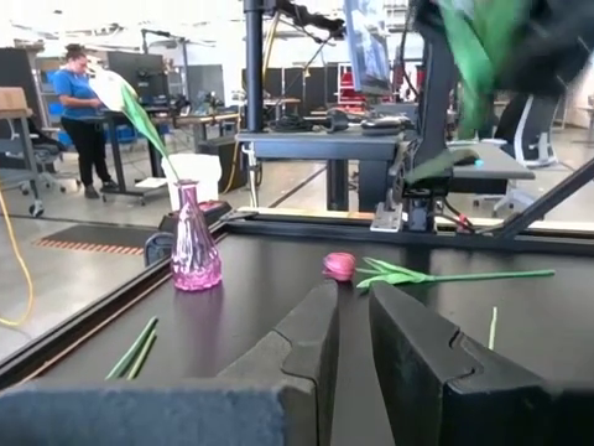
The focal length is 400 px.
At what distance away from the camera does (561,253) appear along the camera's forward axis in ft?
2.041

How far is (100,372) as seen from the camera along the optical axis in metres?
0.394

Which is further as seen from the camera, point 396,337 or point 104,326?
point 104,326

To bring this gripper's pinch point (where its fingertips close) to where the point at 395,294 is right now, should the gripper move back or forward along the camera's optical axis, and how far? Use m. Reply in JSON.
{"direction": "back", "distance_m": 0.018}

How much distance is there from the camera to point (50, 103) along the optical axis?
485.9 centimetres

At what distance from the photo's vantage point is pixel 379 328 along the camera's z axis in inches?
3.56

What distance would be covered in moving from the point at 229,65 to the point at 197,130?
0.919 meters

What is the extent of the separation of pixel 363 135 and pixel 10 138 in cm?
383.5

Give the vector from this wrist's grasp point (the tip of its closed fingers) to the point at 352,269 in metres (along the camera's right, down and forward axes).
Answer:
(0.061, 0.044, 0.443)

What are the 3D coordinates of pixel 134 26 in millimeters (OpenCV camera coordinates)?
(-1912, -2313, 4822)

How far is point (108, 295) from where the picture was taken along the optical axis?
1.683 ft

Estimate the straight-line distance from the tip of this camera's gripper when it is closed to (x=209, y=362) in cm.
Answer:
33.4

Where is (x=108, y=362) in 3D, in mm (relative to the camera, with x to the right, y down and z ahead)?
(-189, 140, 409)

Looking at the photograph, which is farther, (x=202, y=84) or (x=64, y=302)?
(x=202, y=84)

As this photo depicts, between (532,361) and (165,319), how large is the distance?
403 mm

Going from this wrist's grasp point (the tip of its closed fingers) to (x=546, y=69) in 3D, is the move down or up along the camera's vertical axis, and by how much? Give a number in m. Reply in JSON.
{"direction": "up", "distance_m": 0.112}

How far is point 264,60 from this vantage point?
1.140m

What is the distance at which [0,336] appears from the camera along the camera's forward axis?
6.534 feet

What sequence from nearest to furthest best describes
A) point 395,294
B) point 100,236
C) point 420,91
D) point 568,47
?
1. point 395,294
2. point 568,47
3. point 420,91
4. point 100,236

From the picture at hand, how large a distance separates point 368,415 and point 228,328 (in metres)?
0.195

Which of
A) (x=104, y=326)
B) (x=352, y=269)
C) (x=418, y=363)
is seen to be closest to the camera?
(x=418, y=363)

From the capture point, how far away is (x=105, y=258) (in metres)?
2.885

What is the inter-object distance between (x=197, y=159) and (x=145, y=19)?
270.5 cm

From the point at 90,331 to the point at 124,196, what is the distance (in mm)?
4454

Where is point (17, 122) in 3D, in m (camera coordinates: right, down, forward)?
(-2.440, -0.884, 3.627)

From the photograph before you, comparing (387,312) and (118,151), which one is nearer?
(387,312)

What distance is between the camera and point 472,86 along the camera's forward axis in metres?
0.217
